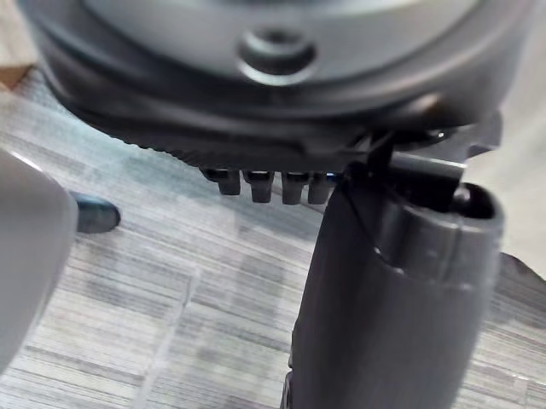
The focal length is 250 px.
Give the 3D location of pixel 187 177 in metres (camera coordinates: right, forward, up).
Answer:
(-0.207, 0.549, 0.090)

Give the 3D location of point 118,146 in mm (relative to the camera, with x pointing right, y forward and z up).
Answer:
(-335, 518, 149)

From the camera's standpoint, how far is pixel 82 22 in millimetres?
44

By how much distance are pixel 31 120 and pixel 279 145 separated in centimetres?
66.0

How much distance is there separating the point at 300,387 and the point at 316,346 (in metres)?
0.017

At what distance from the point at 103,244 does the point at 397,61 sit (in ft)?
1.954

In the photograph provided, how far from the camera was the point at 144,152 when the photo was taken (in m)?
0.529

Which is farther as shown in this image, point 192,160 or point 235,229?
point 235,229

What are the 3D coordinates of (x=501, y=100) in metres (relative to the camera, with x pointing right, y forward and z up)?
(0.045, 0.052, 0.025)

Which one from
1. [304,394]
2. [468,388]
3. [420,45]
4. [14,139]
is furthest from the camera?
[468,388]

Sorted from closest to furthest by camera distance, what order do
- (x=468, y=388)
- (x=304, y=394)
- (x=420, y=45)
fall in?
1. (x=420, y=45)
2. (x=304, y=394)
3. (x=468, y=388)

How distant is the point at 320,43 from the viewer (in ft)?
0.154

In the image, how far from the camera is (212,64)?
49mm

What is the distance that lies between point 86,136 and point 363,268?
0.632 m

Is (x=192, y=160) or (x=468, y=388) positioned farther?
(x=468, y=388)

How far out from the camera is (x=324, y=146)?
0.204 ft

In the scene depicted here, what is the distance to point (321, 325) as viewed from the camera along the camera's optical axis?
61 mm

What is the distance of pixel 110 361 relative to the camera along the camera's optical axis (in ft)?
1.637

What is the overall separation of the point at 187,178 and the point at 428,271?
56.3 cm

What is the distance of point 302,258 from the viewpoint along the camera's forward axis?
0.605 m

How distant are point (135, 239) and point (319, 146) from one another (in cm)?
55.4

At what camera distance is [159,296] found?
1.721 ft

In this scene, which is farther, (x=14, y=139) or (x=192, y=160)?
(x=14, y=139)
